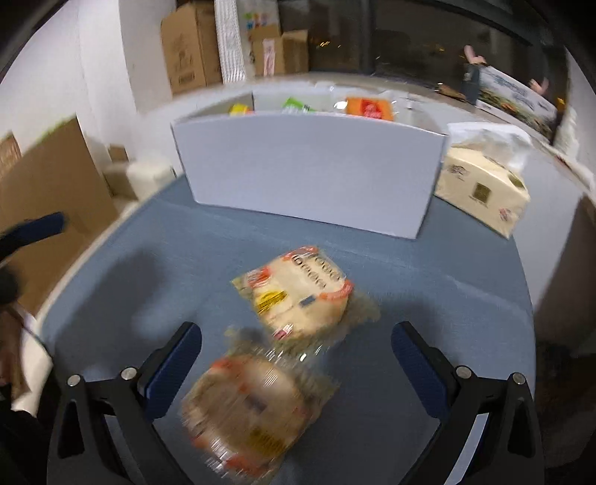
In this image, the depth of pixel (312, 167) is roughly 200 mm.
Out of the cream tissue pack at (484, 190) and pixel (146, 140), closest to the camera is the cream tissue pack at (484, 190).
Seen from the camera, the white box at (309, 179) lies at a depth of 211 mm.
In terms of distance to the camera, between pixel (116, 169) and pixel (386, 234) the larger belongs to pixel (116, 169).
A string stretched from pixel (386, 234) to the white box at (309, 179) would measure 98 mm.
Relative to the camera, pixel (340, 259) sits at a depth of 212 mm.
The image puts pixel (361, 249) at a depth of 219 mm.
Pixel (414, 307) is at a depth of 172 mm.
